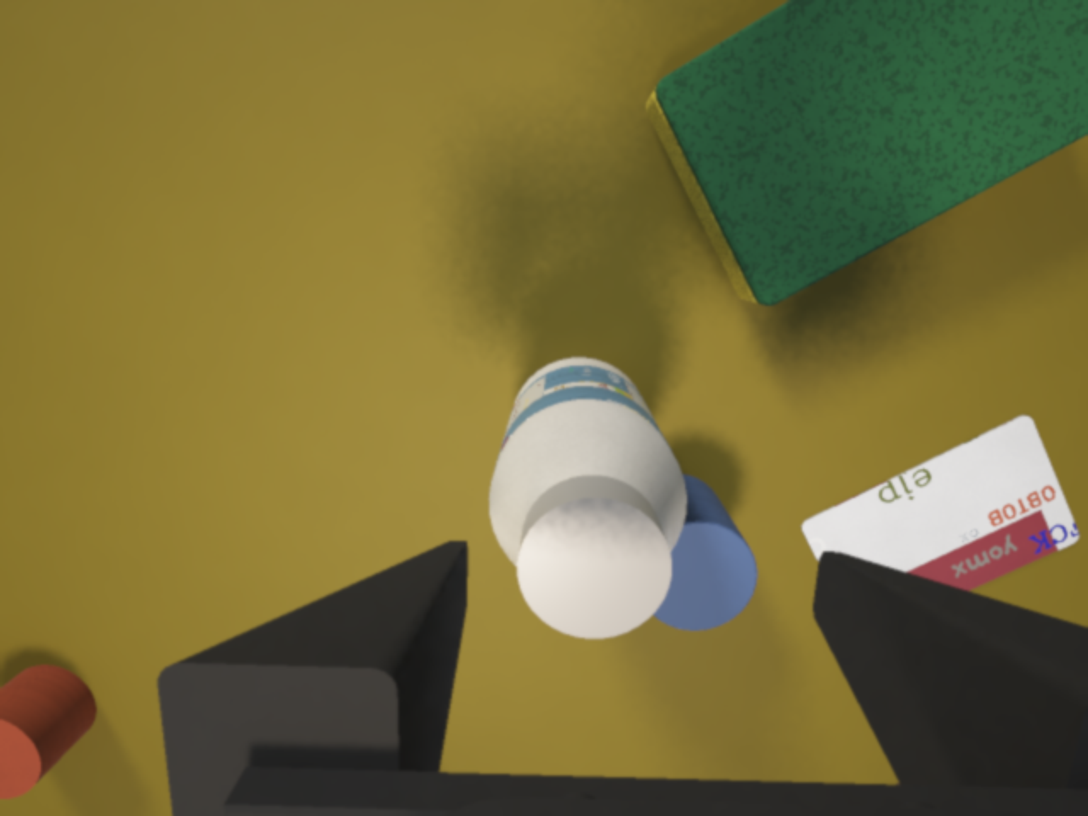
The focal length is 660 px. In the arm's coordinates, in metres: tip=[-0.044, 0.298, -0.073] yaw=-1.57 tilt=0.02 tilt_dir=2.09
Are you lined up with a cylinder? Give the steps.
Cylinder: at (708, 565)
Spot straight below the gripper: (638, 564)
Gap right in the image ≈ 0.028 m
Gap up in the image ≈ -0.026 m
Image right, in the arm's axes = (cos(yaw), sin(yaw)) = (cos(-1.57), sin(-1.57)) = (0.001, -1.000)
Image up, in the arm's axes = (-sin(yaw), cos(yaw)) = (1.000, 0.001)
Move = gap right × image right + gap up × image up = 0.028 × (0.001, -1.000) + (-0.026) × (1.000, 0.001) = (-0.026, -0.028) m
Target = tip + move = (-0.044, 0.298) + (-0.026, -0.028) = (-0.070, 0.270) m
Length of the move = √((-0.026)² + (-0.028)²) = 0.038 m
Lined up (within 0.02 m)? 0.038 ≥ 0.02, so no
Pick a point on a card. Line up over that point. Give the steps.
Card: at (957, 512)
Spot straight below the gripper: (638, 564)
Gap right in the image ≈ 0.127 m
Gap up in the image ≈ -0.023 m (measured parallel to the ground, though from here the point appears above the landing spot)
Image right, in the arm's axes = (cos(yaw), sin(yaw)) = (cos(-1.57), sin(-1.57)) = (0.001, -1.000)
Image up, in the arm's axes = (-sin(yaw), cos(yaw)) = (1.000, 0.001)
Move = gap right × image right + gap up × image up = 0.127 × (0.001, -1.000) + (-0.023) × (1.000, 0.001) = (-0.023, -0.127) m
Target = tip + move = (-0.044, 0.298) + (-0.023, -0.127) = (-0.067, 0.171) m
Length of the move = √((-0.023)² + (-0.127)²) = 0.129 m
Already lined up (within 0.02 m)? 0.129 ≥ 0.02, so no
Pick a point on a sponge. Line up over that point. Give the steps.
Sponge: at (864, 124)
Spot straight below the gripper: (638, 564)
Gap right in the image ≈ 0.064 m
Gap up in the image ≈ 0.101 m
Image right, in the arm's axes = (cos(yaw), sin(yaw)) = (cos(-1.57), sin(-1.57)) = (0.001, -1.000)
Image up, in the arm's axes = (-sin(yaw), cos(yaw)) = (1.000, 0.001)
Move = gap right × image right + gap up × image up = 0.064 × (0.001, -1.000) + 0.101 × (1.000, 0.001) = (0.101, -0.064) m
Target = tip + move = (-0.044, 0.298) + (0.101, -0.064) = (0.057, 0.234) m
Length of the move = √(0.101² + (-0.064)²) = 0.120 m
Already lined up (within 0.02 m)? 0.120 ≥ 0.02, so no
